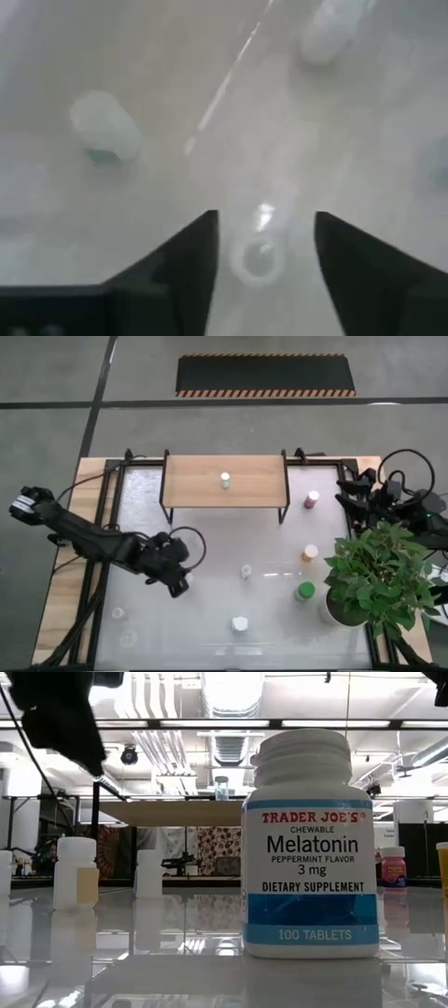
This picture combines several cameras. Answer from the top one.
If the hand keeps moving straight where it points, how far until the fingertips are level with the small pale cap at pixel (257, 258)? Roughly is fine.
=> 10 centimetres
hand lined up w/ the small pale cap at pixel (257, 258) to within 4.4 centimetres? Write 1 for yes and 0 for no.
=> 0
